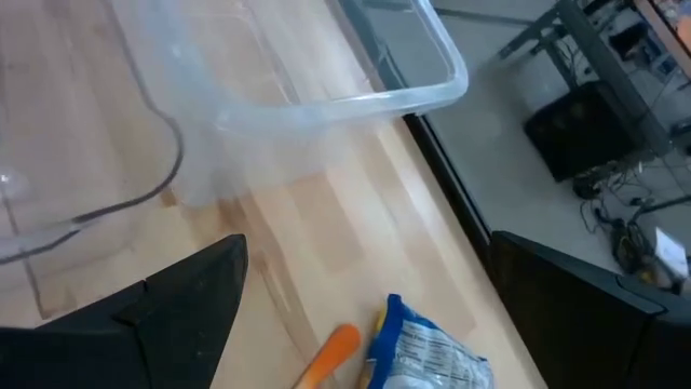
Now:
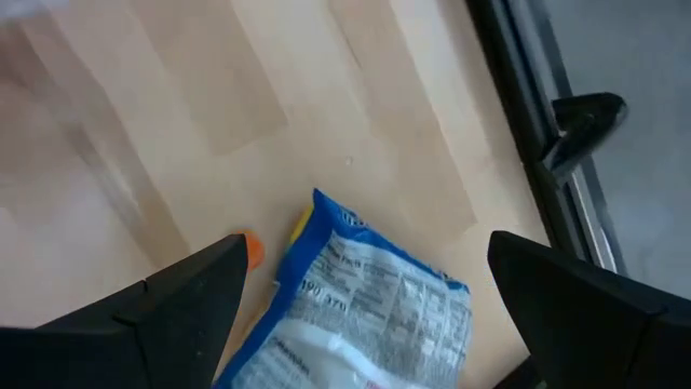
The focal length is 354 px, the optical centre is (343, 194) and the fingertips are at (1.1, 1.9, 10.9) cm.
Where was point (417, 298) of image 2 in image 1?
[465, 360]
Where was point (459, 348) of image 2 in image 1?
out of view
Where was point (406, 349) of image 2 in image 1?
out of view
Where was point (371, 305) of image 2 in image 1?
[437, 369]
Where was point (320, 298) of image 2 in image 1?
[407, 363]
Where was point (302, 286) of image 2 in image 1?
[395, 356]
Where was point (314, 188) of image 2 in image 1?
[389, 294]
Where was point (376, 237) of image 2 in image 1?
[431, 324]
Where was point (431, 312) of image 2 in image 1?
[475, 370]
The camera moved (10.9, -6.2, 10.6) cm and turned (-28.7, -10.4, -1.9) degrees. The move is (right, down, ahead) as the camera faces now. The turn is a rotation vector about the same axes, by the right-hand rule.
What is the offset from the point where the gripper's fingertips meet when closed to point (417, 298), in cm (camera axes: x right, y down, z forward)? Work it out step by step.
In image 1: (465, 360)
Lens distortion: small
With the camera's turn undone = (465, 360) rotated by (28.7, 10.4, 1.9) degrees = (524, 181)
Disparity in y = 181 - 298 = -117 px
Pixels from centre = 181 - 194 = -13 px
Depth = (focal length * move down - pixels from centre * move ahead) / disparity = (354 * (-6.2) - (-13) * 10.6) / (-117) = (-2194.8 - (-137.8)) / (-117) = -2057 / (-117) = 17.6 cm
Right of the camera = (x - centre x) * depth / focal length = (417 - 343) * 17.6 / 354 = 3.7 cm
Down from the camera = (y - centre y) * depth / focal length = (298 - 194) * 17.6 / 354 = 5.2 cm
From the fingertips = (right, down, depth) - fingertips = (3.7, 5.2, 17.6) - (1.1, 1.9, 10.9) = (2.6, 3.3, 6.7) cm
Between the fingers? no
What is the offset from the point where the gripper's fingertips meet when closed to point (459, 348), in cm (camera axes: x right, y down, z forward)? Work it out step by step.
In image 1: out of view, so can't triangulate
Depth by eye: about 19.0 cm
Right of the camera = (x - centre x) * depth / focal length = (459 - 343) * 19.0 / 354 = 6.2 cm
Down from the camera = (y - centre y) * depth / focal length = (348 - 194) * 19.0 / 354 = 8.3 cm
From the fingertips = (right, down, depth) - fingertips = (6.2, 8.3, 19.0) - (1.1, 1.9, 10.9) = (5.1, 6.4, 8.1) cm
Between the fingers? no
